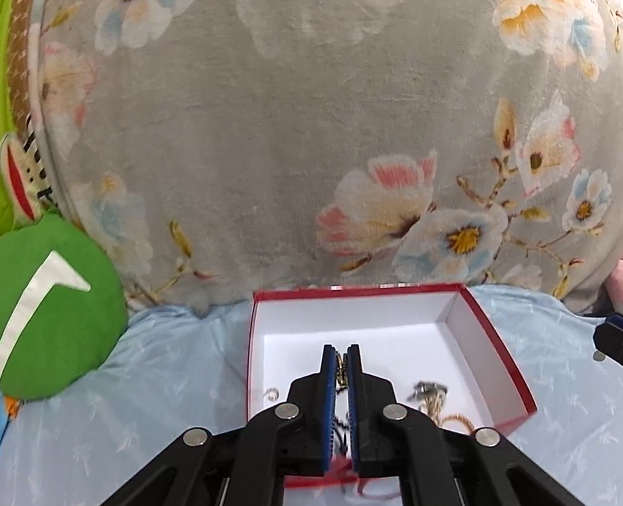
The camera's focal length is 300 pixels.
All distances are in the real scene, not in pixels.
Query: How far apart, point to point, are pixel x=247, y=91 and pixel x=272, y=276? Tell me briefly.
Result: Roughly 0.301 metres.
Query: Give me the range from the camera to pixel x=272, y=276. Tell me briefly.
Result: It's about 0.510 metres away.
Query: Depth of pixel x=373, y=390 from the viewer? Tell me briefly.
Result: That's 0.086 metres.
Query: If I'm looking through this camera, how far away is pixel x=113, y=351? Tell me briefly.
Result: Looks like 0.431 metres.
Query: What's the distance to pixel x=247, y=91 from the camera position? Tell me briefly.
Result: Roughly 0.326 metres from the viewpoint.
Query: How far back from the lens is pixel x=115, y=208? Tell me briefly.
Result: It's about 0.407 metres away.
